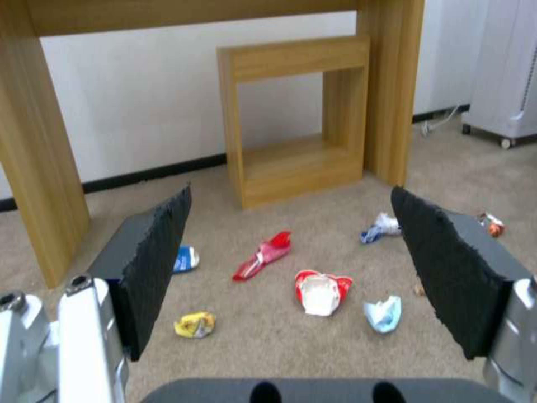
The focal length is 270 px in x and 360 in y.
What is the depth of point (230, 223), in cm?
106.0
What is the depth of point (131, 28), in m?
1.019
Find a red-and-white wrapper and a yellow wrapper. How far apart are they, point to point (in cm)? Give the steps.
Red-and-white wrapper: pixel (321, 293), depth ≈ 69.3 cm
Yellow wrapper: pixel (196, 325), depth ≈ 66.9 cm
Offset in the image plane ≈ 32.3 cm
Depth offset = 69.3 - 66.9 = 2.4 cm
Total distance = √(offset in the image plane² + depth offset²) = √(32.3² + 2.4²) = 32.4 cm
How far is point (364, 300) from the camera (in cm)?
72.2
